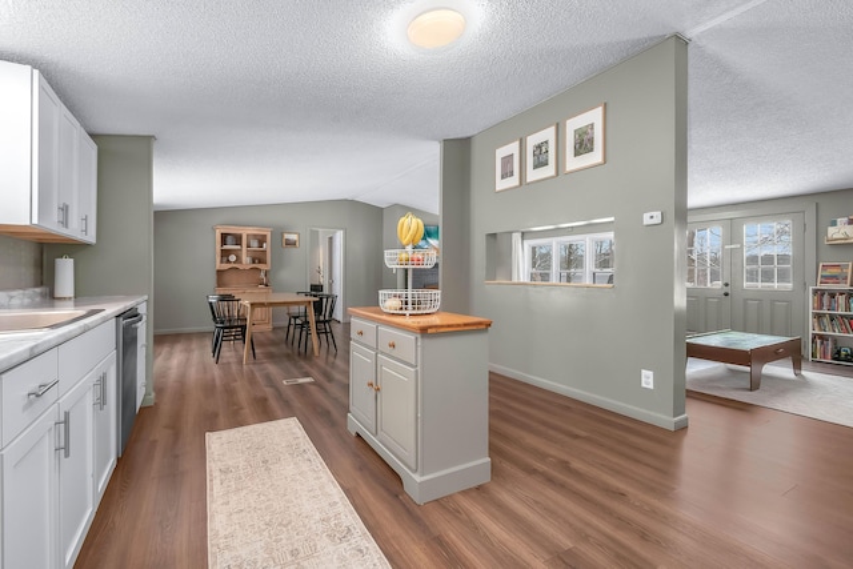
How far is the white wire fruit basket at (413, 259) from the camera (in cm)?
216.2
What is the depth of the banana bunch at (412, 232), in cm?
219.9
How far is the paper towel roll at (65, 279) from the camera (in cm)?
300.6
